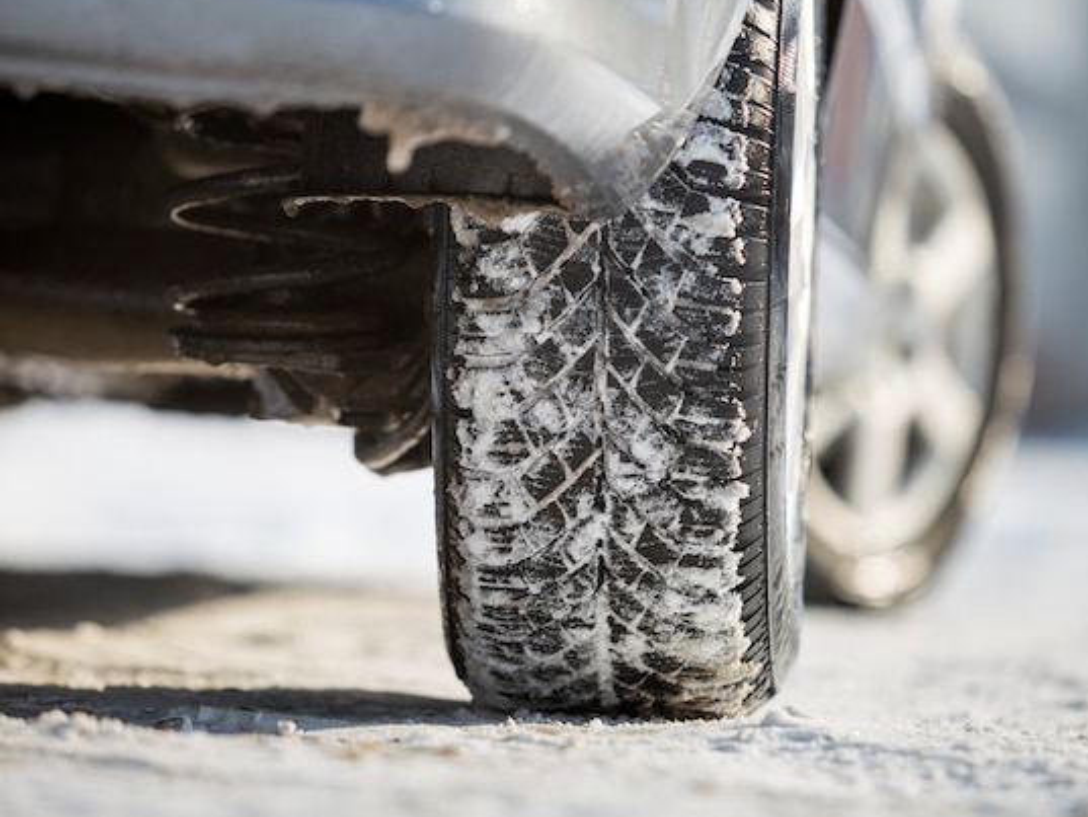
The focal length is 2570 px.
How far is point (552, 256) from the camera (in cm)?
174.1
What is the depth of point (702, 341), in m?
1.749
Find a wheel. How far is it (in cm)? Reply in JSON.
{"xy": [916, 357], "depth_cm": 267.1}
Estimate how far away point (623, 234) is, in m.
1.740
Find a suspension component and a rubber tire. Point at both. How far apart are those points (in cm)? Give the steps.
Suspension component: pixel (311, 292), depth ≈ 189.5 cm
Rubber tire: pixel (1009, 335), depth ≈ 284.3 cm
Difference across the image ≈ 65.5 cm
Depth difference = 284.3 - 189.5 = 94.8 cm
Total distance = √(difference across the image² + depth difference²) = √(65.5² + 94.8²) = 115.2 cm
